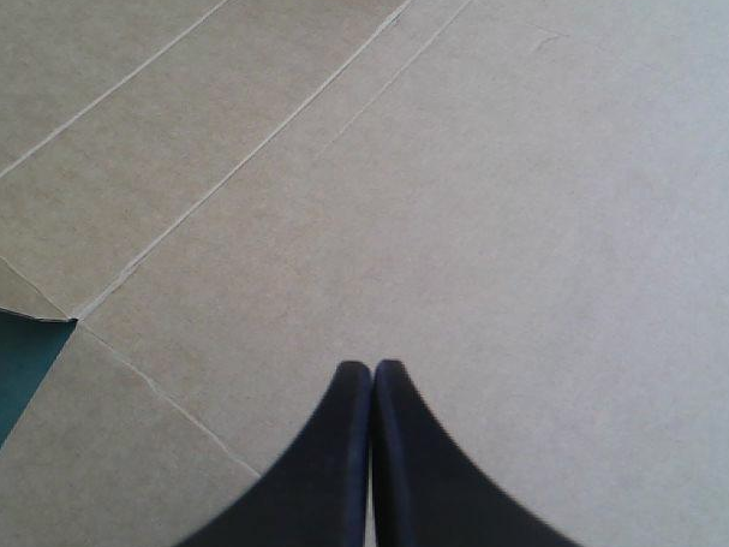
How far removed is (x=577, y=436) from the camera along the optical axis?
0.23 meters

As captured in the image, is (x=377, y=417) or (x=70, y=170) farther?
(x=70, y=170)

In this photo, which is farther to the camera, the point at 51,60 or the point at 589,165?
the point at 51,60

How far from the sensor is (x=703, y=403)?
229 mm

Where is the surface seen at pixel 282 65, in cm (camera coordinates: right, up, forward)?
(-4.5, 11.6, 32.7)

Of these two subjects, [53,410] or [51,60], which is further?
[51,60]

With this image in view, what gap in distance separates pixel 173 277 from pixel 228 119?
9.4cm

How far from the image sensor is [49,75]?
33.2 cm

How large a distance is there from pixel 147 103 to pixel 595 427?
10.55 inches

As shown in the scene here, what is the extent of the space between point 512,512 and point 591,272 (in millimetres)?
204

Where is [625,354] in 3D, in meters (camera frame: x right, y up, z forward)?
(0.103, -0.032, 0.239)

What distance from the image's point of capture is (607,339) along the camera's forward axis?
0.24 meters

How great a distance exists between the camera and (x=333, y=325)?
251 millimetres

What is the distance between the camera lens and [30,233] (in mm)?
281

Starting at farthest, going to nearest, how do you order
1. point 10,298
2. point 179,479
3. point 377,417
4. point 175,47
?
1. point 175,47
2. point 10,298
3. point 179,479
4. point 377,417

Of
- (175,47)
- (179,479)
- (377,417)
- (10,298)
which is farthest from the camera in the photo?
(175,47)

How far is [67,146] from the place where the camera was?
1.004ft

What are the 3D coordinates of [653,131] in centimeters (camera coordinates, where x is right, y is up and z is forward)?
(14.1, 6.9, 29.0)

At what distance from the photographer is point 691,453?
0.22 m

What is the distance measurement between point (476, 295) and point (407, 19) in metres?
0.18

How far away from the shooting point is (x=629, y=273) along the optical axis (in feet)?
0.84

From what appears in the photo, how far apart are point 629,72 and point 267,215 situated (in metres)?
0.20

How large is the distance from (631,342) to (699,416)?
3.5 centimetres
